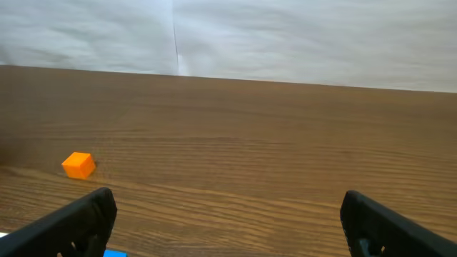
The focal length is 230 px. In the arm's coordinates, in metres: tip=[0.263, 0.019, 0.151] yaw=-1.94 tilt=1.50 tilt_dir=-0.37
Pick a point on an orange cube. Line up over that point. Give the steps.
Orange cube: at (78, 165)
Spot straight below the gripper: below the picture
Gap right in the picture ≈ -0.206 m
Gap up in the picture ≈ 0.171 m
Picture right, in the arm's axes = (cos(yaw), sin(yaw)) = (cos(-1.94), sin(-1.94)) = (-0.361, -0.933)
Picture up, in the arm's axes = (-sin(yaw), cos(yaw)) = (0.933, -0.361)
Move = gap right * picture right + gap up * picture up = -0.206 * (-0.361, -0.933) + 0.171 * (0.933, -0.361) = (0.234, 0.130) m
New position = tip + move = (0.263, 0.019) + (0.234, 0.130) = (0.497, 0.149) m
Distance to move = sqrt(0.234^2 + 0.130^2) = 0.268 m
Lined up already (within 0.02 m)? 0.268 >= 0.02, so no
